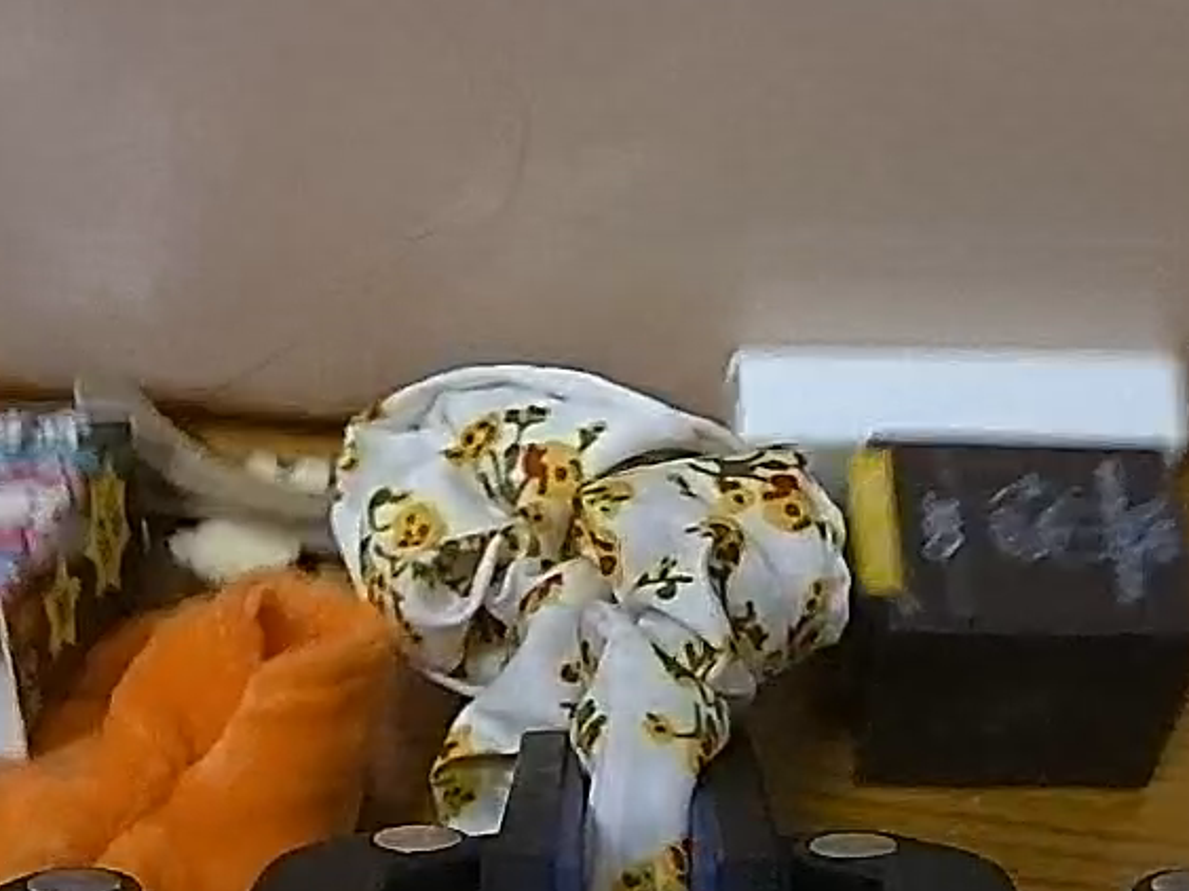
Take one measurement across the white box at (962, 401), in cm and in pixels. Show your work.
Actual span ~ 5.9 cm
Edges: (733, 396), (1187, 406)
Apparent span = sqrt((1187 - 733)**2 + (406 - 396)**2) = 454 px
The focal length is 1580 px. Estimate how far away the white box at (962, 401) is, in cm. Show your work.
Distance from the camera = focal length * actual span / apparent span = 1580 * 5.9 / 454 = 20.5 cm
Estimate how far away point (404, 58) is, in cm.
17.7
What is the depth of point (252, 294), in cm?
20.8
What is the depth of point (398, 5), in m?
0.172
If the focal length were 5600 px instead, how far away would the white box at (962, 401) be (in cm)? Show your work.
Distance from the camera = focal length * actual span / apparent span = 5600 * 5.9 / 454 = 72.8 cm
